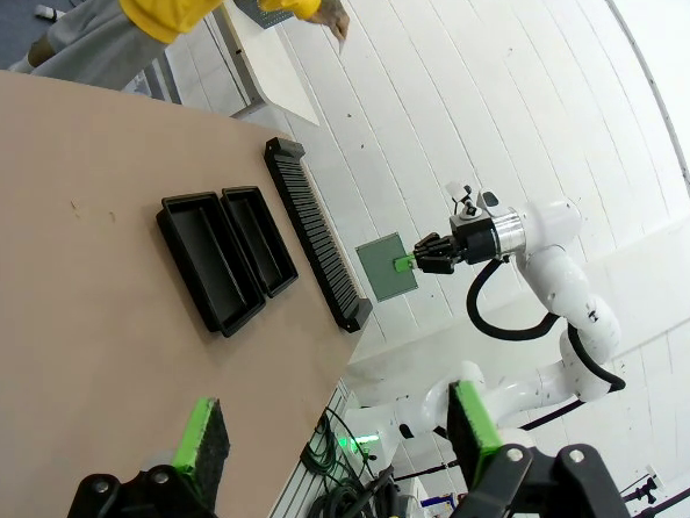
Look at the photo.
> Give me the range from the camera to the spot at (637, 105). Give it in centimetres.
162.2 cm
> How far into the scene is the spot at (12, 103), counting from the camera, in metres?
0.311 m
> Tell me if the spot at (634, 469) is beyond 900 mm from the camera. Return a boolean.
true
